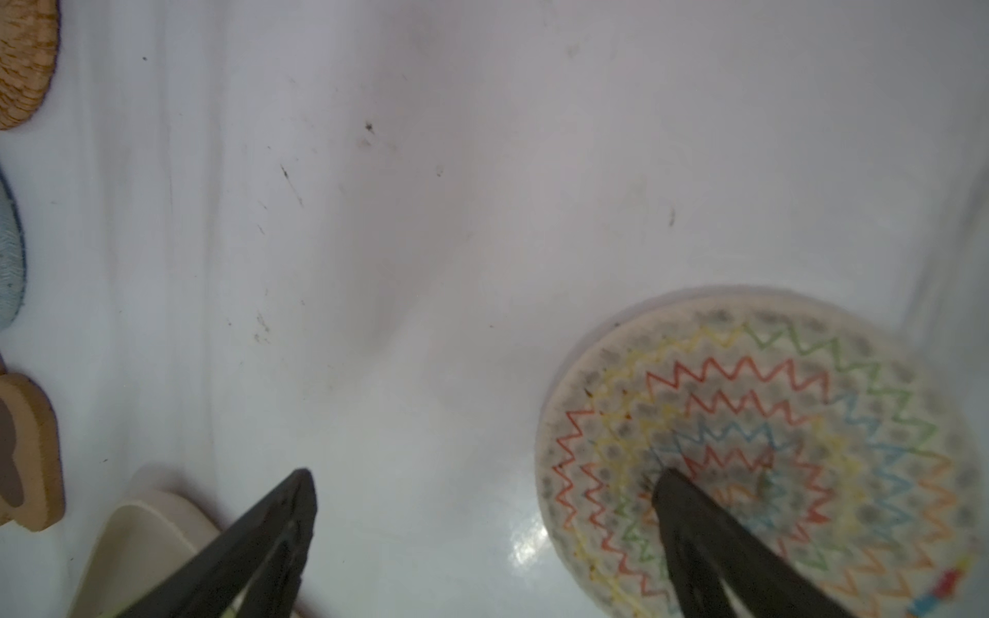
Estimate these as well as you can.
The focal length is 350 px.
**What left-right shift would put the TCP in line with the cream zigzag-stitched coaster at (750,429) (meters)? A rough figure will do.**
0.07 m right.

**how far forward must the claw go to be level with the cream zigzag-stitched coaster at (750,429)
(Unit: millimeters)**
Approx. 5 mm.

